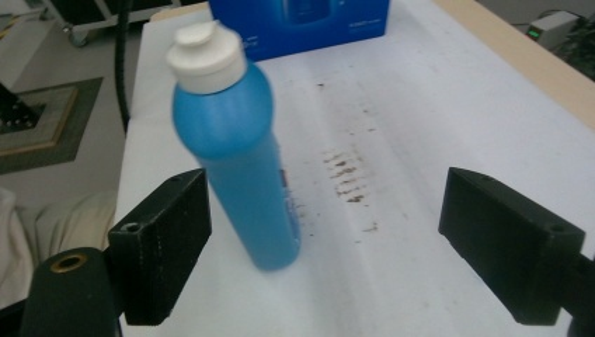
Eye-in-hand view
(1) Depth of point (434, 14) from the viewer, in m? Tell me briefly.
Solution: Approximately 0.492 m.
(2) How far into the scene is point (553, 117), counting from the camera, in m? Tell me briefly.
Solution: I'd say 0.334 m.
(3) Q: distance between point (434, 14) and point (427, 267), in m? Tell me briefly.
Solution: It comes to 0.426 m.
(4) what depth is point (476, 322) at
Use m. Tell me briefly.
Solution: I'd say 0.222 m.
(5) Estimate depth: point (427, 267). Use m. Tell me briefly.
Solution: Around 0.249 m.
